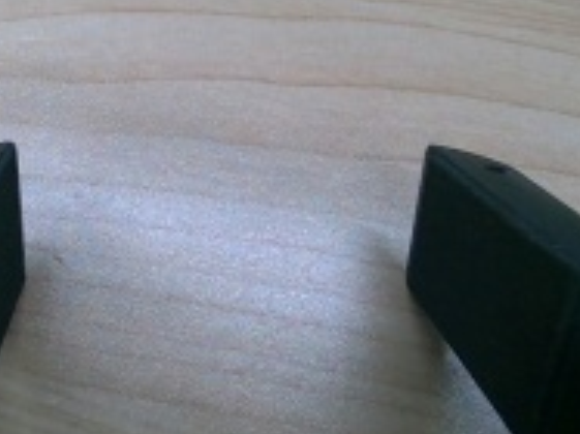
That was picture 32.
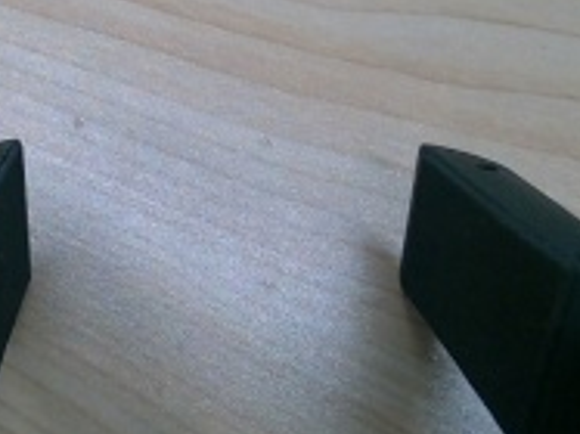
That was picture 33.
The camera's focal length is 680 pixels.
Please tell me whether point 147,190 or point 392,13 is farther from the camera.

point 392,13

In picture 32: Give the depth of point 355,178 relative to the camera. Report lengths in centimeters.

12.0

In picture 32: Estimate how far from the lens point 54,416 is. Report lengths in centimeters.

9.4

